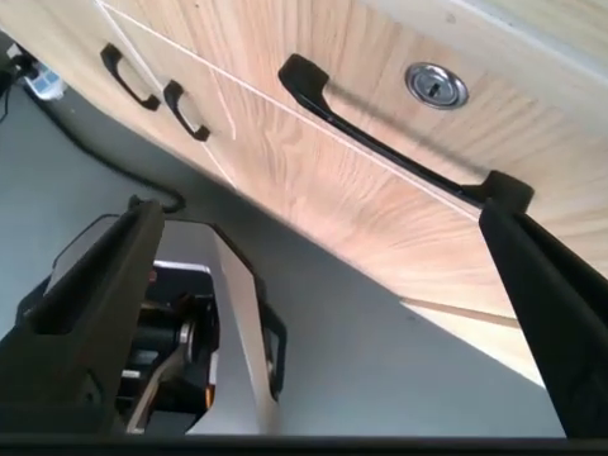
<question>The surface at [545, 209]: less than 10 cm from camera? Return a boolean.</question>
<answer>false</answer>
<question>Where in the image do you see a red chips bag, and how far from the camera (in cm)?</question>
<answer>I can't answer that: there isn't a red chips bag in the photo.</answer>
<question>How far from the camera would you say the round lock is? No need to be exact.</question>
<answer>18 cm</answer>
